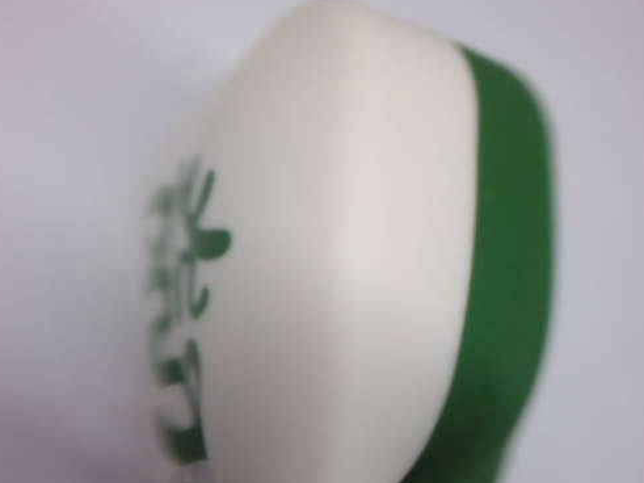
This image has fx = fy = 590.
In the real scene, the point at (95, 227) and the foam mahjong seen at (349, 272) are separated by 9.2 cm, point to point.
Seen from the camera, the foam mahjong seen at (349, 272) lies at a depth of 7.6 cm.
The distance between the lens and the point at (609, 391) is 19.9 cm.
The distance between the camera and the point at (541, 84) comes out to 21.1 cm.
The point at (579, 318) lies at a distance from the point at (356, 131) of about 15.2 cm.
The point at (579, 318) appears at a camera distance of 20.0 cm.
Looking at the point at (356, 131) and the point at (95, 227), what sits nearer the lens is the point at (356, 131).
From the lens, the point at (332, 173) is about 7.9 cm away.
